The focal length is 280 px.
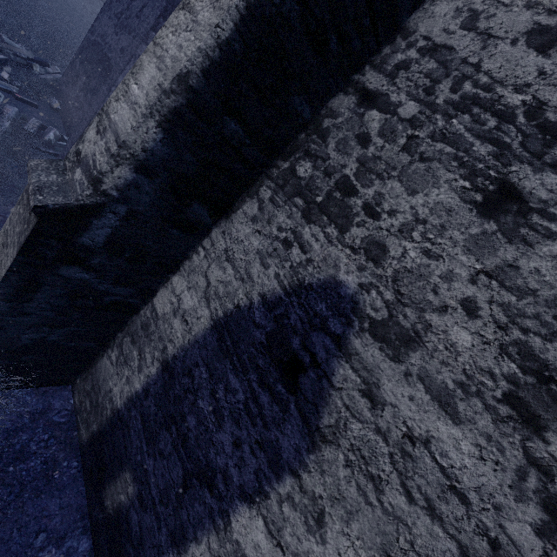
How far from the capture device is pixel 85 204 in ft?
6.49

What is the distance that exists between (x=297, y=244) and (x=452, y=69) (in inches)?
60.6

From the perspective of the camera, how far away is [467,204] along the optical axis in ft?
5.30

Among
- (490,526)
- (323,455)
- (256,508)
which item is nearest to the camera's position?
(490,526)

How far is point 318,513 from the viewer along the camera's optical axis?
1664 mm

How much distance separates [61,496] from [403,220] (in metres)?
3.91

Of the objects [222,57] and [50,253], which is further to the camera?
[50,253]

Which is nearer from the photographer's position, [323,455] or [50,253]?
[323,455]

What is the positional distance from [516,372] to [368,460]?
2.95 feet

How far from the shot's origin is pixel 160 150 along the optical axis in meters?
1.96

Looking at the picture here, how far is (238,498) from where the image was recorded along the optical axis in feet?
6.41

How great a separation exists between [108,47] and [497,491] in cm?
1093

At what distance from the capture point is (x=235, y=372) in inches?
86.7

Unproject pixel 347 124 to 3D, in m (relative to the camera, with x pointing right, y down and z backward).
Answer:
(0.54, -1.20, -2.17)

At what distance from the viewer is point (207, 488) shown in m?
2.10

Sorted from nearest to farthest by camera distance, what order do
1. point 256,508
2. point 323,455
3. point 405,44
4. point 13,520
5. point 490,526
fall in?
point 490,526 → point 323,455 → point 256,508 → point 405,44 → point 13,520

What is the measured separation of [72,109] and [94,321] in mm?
8414

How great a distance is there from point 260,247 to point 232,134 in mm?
891

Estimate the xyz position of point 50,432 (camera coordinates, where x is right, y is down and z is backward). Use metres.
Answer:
(-2.42, 1.64, -2.96)

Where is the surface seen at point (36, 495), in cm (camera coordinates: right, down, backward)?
(-223, 200, -257)

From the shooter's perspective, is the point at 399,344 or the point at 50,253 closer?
the point at 399,344

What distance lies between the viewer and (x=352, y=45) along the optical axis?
2066 mm

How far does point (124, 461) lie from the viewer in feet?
8.64
